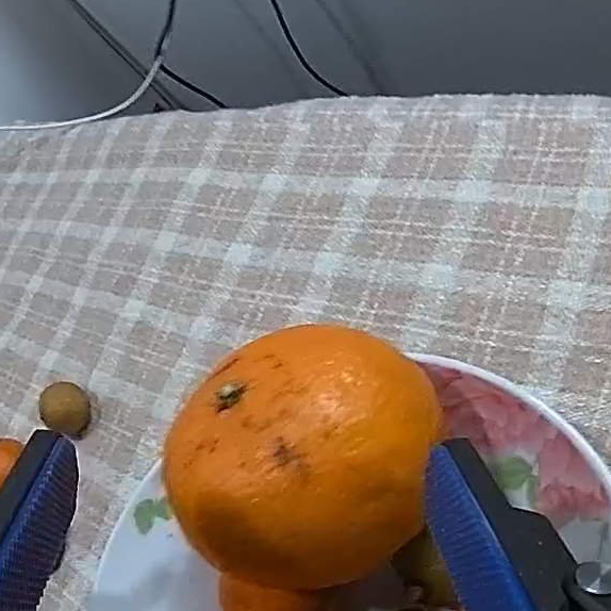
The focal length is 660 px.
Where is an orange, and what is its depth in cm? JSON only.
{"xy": [296, 453], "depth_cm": 13.8}
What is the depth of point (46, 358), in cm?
34.3
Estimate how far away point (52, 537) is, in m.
0.099
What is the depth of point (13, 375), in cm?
35.2
